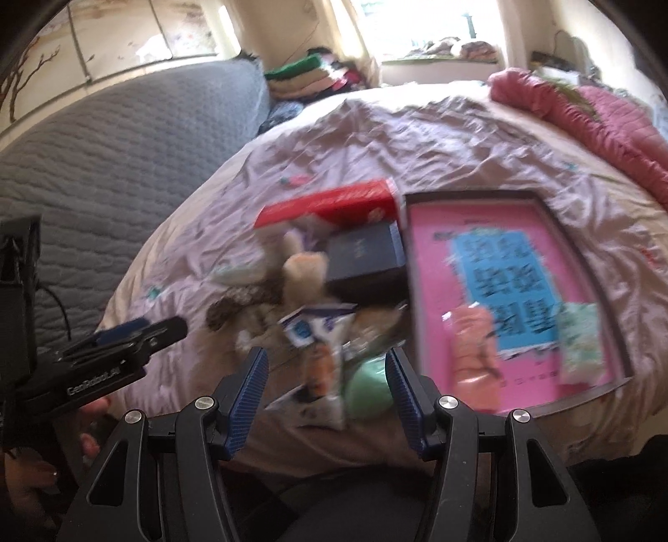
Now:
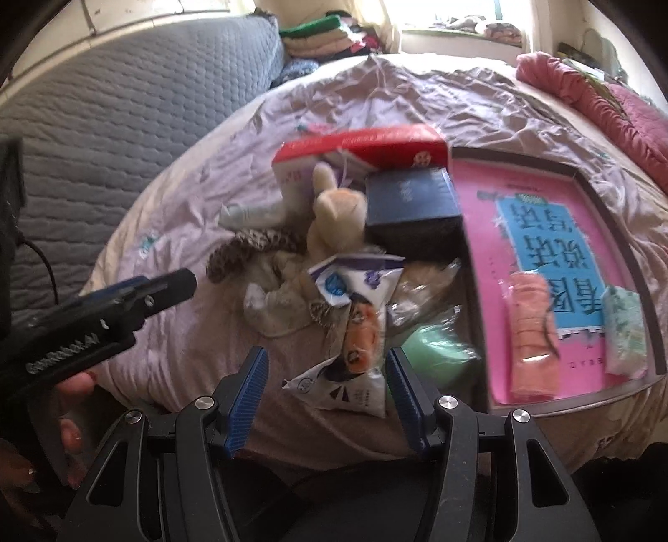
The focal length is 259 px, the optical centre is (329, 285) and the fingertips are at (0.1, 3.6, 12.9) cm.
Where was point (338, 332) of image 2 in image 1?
[304, 366]
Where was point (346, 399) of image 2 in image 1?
[312, 417]
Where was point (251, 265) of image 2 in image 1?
[241, 316]
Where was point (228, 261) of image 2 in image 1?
[222, 313]
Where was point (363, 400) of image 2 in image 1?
[325, 416]
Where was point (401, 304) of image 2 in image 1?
[354, 342]
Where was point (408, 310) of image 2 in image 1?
[360, 347]
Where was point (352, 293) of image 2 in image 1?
[314, 336]
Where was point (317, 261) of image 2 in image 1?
[289, 312]
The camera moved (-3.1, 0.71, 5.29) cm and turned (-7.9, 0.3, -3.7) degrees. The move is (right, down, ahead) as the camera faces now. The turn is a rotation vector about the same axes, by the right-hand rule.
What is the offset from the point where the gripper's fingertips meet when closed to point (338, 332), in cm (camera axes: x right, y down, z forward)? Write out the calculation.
Match in image 1: (304, 366)
Lens distortion: small
Without the rotation = (304, 366) rotated by (7.9, -0.3, 3.7) degrees = (300, 326)
Shift in x = 300 - 338 = -38 px
Pixels from centre = 300 - 329 = -29 px
Depth = (focal length * move right - pixels from centre * move ahead) / shift = (259 * (-3.1) - (-29) * 5.29) / (-38) = (-802.9 - (-153.41)) / (-38) = -649.49 / (-38) = 17.1 cm
Right of the camera = (x - centre x) * depth / focal length = (338 - 329) * 17.1 / 259 = 0.6 cm
Down from the camera = (y - centre y) * depth / focal length = (332 - 285) * 17.1 / 259 = 3.1 cm
Offset = (right, down, depth) - fingertips = (0.6, 3.1, 17.1) - (0.1, 3.6, 12.9) = (0.5, -0.5, 4.2) cm
Is that point where the fingertips would close? no
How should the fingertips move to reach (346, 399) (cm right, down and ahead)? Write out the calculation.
Match in image 1: (312, 417)
Lens distortion: too large to triangulate
Estimated depth: about 15.2 cm
Right of the camera: about 1.1 cm
Down from the camera: about 7.2 cm
Offset = (right, down, depth) - fingertips = (1.1, 7.2, 15.2) - (0.1, 3.6, 12.9) = (1.0, 3.6, 2.3) cm
Is that point where the fingertips would close? no
